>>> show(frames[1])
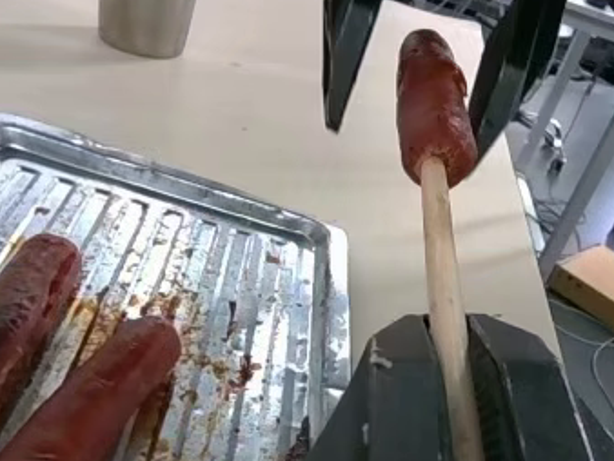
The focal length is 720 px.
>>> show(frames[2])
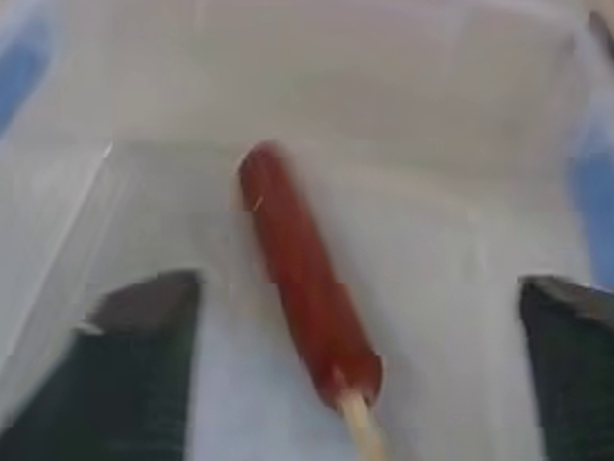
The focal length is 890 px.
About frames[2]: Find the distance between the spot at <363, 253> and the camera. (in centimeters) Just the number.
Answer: 24.8
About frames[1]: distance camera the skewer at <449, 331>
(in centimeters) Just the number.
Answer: 9.0
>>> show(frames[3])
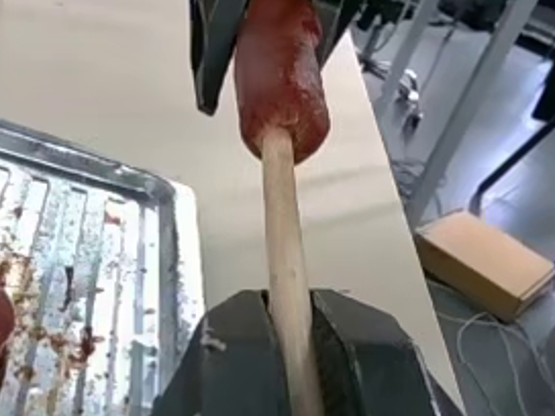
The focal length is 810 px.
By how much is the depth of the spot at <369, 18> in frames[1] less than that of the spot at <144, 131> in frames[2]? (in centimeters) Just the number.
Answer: 6.9
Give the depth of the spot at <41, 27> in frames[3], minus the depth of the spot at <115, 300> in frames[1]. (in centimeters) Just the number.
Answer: 18.1
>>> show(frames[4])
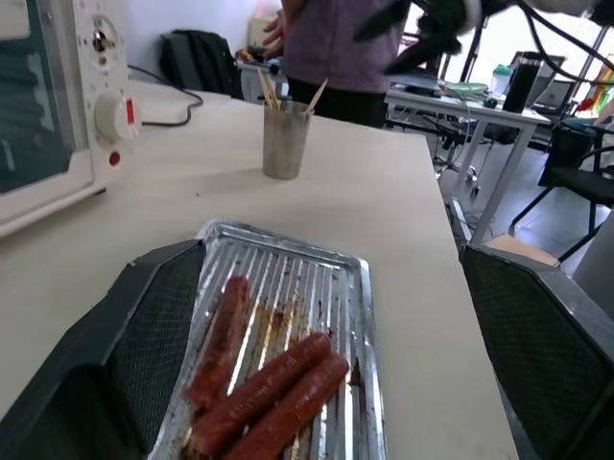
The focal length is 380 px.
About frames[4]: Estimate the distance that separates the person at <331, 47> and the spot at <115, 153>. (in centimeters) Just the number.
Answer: 78.1
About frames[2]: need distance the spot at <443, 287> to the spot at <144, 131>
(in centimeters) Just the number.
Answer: 10.0
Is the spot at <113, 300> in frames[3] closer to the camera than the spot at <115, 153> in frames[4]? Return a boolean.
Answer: True
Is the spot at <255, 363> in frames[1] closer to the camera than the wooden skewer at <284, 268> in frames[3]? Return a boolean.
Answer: False
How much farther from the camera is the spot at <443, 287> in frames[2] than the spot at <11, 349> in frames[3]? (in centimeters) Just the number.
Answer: 4.7
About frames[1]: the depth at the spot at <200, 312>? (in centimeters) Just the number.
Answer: 23.2
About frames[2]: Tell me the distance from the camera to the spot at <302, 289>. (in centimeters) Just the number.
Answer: 21.3
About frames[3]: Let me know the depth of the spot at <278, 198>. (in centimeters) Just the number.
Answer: 12.0
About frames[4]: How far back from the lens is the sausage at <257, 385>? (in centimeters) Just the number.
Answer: 19.4
